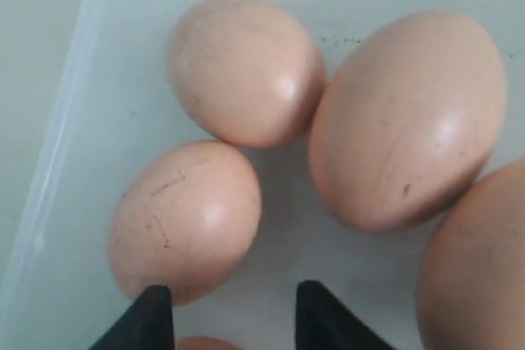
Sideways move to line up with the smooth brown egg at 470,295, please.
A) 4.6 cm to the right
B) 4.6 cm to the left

A

